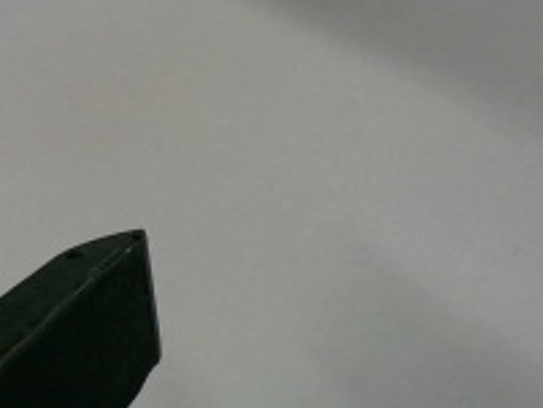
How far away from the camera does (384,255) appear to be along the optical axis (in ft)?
0.46

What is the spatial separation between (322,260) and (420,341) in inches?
1.35

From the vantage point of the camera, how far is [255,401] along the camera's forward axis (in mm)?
131

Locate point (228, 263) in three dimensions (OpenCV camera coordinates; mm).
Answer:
(-11, 16, 159)

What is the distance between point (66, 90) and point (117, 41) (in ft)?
0.10

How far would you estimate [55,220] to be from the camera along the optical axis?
19.6 centimetres

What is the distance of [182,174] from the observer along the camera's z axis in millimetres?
188

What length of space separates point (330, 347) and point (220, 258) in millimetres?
43

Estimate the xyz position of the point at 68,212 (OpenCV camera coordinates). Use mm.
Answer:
(-61, 3, 196)

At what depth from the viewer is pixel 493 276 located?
4.99 inches

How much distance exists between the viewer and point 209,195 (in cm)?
17.8

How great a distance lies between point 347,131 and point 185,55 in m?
0.09

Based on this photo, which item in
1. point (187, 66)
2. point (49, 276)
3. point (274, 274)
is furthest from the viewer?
point (187, 66)

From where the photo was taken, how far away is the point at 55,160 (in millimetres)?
216

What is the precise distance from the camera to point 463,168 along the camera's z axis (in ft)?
0.49

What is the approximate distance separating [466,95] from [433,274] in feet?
0.20

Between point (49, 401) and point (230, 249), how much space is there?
94 millimetres

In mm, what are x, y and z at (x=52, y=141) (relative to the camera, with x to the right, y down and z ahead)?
(-75, -22, 225)

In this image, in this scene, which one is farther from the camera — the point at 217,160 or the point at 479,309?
the point at 217,160

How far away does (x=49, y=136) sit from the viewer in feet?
0.74

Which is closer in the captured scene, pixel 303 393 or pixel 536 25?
pixel 303 393

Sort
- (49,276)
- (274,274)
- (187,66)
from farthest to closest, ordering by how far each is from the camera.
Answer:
(187,66)
(274,274)
(49,276)

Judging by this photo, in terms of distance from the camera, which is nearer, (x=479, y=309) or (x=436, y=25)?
(x=479, y=309)
